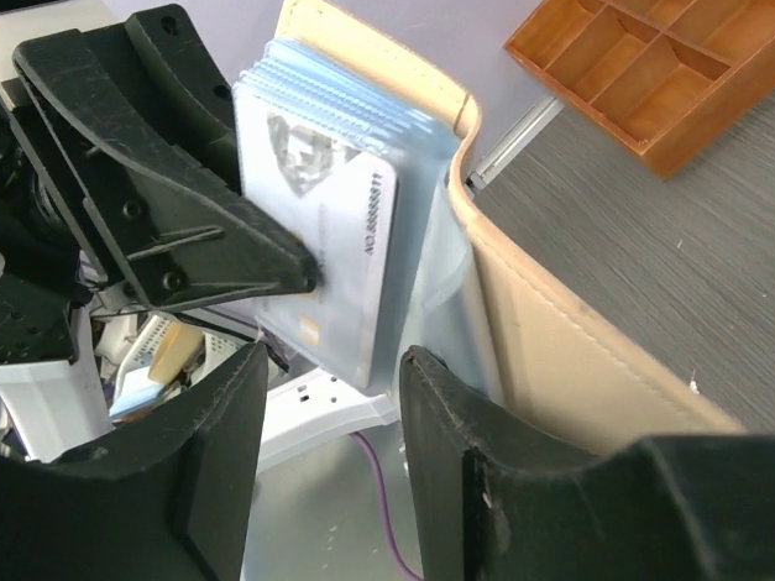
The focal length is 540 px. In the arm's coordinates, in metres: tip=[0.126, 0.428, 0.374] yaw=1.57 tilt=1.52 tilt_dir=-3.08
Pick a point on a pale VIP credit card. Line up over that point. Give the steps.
Pale VIP credit card: at (323, 186)
Where the gripper would land: (732, 534)
Gap right in the image ≈ 0.024 m (measured in the arm's xy plane; from this camera angle, the point appears left of the landing spot)
Gap up in the image ≈ 0.031 m
Image right, in the arm's axes = (cos(yaw), sin(yaw)) = (cos(1.57), sin(1.57)) = (0.001, 1.000)
Image up, in the arm's axes = (-sin(yaw), cos(yaw)) = (-1.000, 0.001)
Move = gap right × image right + gap up × image up = 0.024 × (0.001, 1.000) + 0.031 × (-1.000, 0.001) = (-0.031, 0.024) m
Target = tip + move = (0.126, 0.428) + (-0.031, 0.024) = (0.095, 0.452) m
Length of the move = √((-0.031)² + 0.024²) = 0.039 m
Already lined up (within 0.02 m)? 0.039 ≥ 0.02, so no
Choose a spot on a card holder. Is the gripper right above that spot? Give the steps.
Card holder: at (564, 346)
Where the gripper would land: (732, 534)
Gap right in the image ≈ 0.061 m (measured in the arm's xy plane; from this camera angle, the point appears left of the landing spot)
Gap up in the image ≈ -0.020 m (measured in the arm's xy plane; from this camera angle, the point appears above the landing spot)
Image right, in the arm's axes = (cos(yaw), sin(yaw)) = (cos(1.57), sin(1.57)) = (0.001, 1.000)
Image up, in the arm's axes = (-sin(yaw), cos(yaw)) = (-1.000, 0.001)
Move = gap right × image right + gap up × image up = 0.061 × (0.001, 1.000) + (-0.020) × (-1.000, 0.001) = (0.020, 0.061) m
Target = tip + move = (0.126, 0.428) + (0.020, 0.061) = (0.146, 0.489) m
Length of the move = √(0.020² + 0.061²) = 0.064 m
Lined up (within 0.02 m)? 0.064 ≥ 0.02, so no
